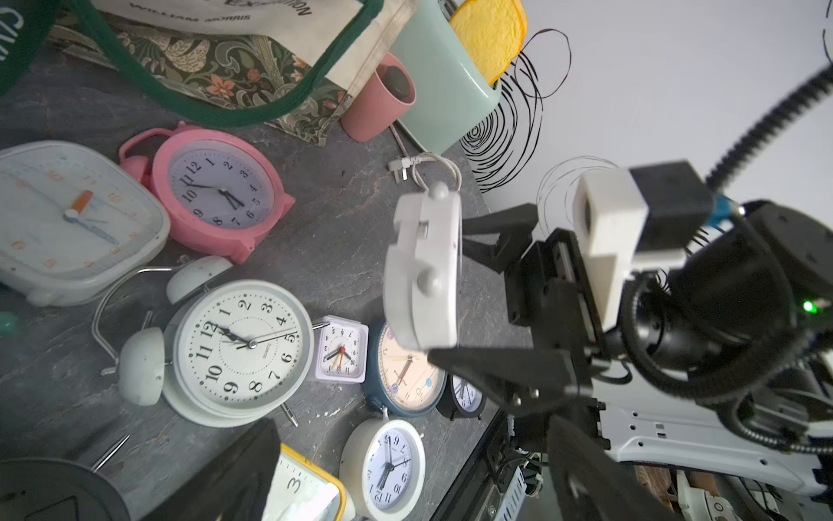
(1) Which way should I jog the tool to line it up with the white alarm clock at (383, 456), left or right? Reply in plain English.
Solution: Compared with the jaws, the white alarm clock at (383, 456) is off to the left.
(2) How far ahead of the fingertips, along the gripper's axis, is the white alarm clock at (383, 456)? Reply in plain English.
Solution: Along the tool axis, the white alarm clock at (383, 456) sits beyond the tool tip by 12.7 cm.
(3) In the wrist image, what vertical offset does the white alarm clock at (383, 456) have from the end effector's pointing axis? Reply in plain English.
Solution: The TCP, moving up or down in the tool frame to center on the white alarm clock at (383, 456), needs to go 22.2 cm down.
